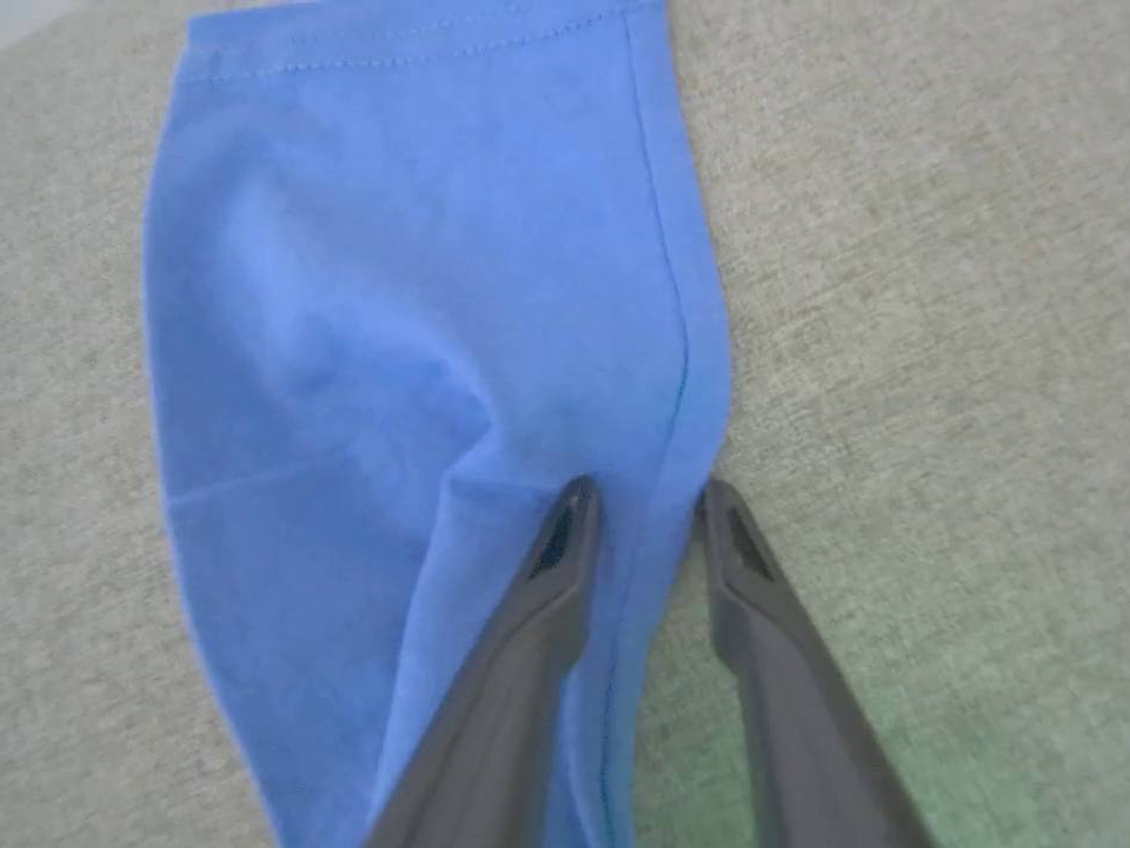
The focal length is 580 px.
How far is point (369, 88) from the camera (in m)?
0.127
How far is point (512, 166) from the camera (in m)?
0.121
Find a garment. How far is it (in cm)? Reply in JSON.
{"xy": [437, 325], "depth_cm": 10.9}
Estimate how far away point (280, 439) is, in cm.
11.1
